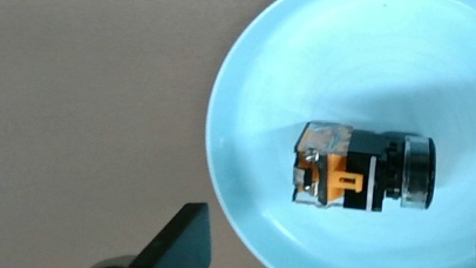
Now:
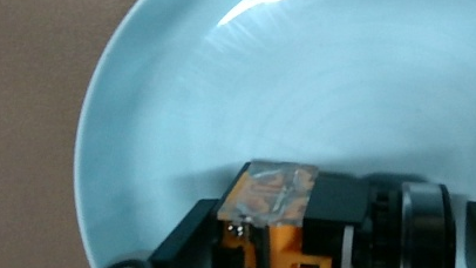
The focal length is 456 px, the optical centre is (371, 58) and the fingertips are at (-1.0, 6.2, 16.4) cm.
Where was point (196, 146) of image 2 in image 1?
[276, 111]
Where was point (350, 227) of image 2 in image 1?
[374, 157]
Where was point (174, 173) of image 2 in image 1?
[261, 127]
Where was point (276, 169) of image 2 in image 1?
[326, 126]
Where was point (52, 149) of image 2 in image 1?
[181, 112]
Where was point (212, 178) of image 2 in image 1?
[286, 131]
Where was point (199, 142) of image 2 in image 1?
[279, 109]
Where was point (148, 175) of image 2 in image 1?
[246, 128]
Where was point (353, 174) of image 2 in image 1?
[375, 131]
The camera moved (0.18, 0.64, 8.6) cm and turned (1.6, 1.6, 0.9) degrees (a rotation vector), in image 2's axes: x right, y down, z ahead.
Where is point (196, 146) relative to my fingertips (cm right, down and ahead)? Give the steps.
In image 1: (276, 111)
Lens distortion: small
With the camera's turn undone = (276, 111) rotated by (-1.6, -1.6, -0.9) degrees = (263, 126)
Shift in x = 263 - 196 = 67 px
Pixels from centre = 263 - 371 = -108 px
Depth = (focal length · move right - pixels from centre · move ahead) / shift = (456 · 0.18 - (-108) · 8.6) / 67 = (82.08 - (-928.8)) / 67 = 1010.88 / 67 = 15.1 cm
Right of the camera = (x - centre x) · depth / focal length = (196 - 371) · 15.1 / 456 = -5.8 cm
Down from the camera = (y - centre y) · depth / focal length = (146 - 58) · 15.1 / 456 = 2.9 cm
From the fingertips = (right, down, depth) - fingertips = (-5.8, 2.9, 15.1) - (-1.0, 6.2, 16.4) = (-4.8, -3.3, -1.3) cm
Would the fingertips close on that exact spot? no
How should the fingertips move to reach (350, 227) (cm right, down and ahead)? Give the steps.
In image 1: (374, 157)
Lens distortion: small
With the camera's turn undone = (374, 157) rotated by (-1.6, -1.6, -0.9) degrees = (363, 170)
Shift in y = 170 - 227 = -57 px
Pixels from centre = 170 - 58 = 112 px
Depth = (focal length · move down - pixels from centre · move ahead) / shift = (456 · 0.64 - 112 · 8.6) / (-57) = (291.84 - 963.2) / (-57) = -671.36 / (-57) = 11.8 cm
Right of the camera = (x - centre x) · depth / focal length = (350 - 371) · 11.8 / 456 = -0.5 cm
Down from the camera = (y - centre y) · depth / focal length = (227 - 58) · 11.8 / 456 = 4.4 cm
From the fingertips = (right, down, depth) - fingertips = (-0.5, 4.4, 11.8) - (-1.0, 6.2, 16.4) = (0.5, -1.8, -4.6) cm
Would the fingertips close on that exact spot? no
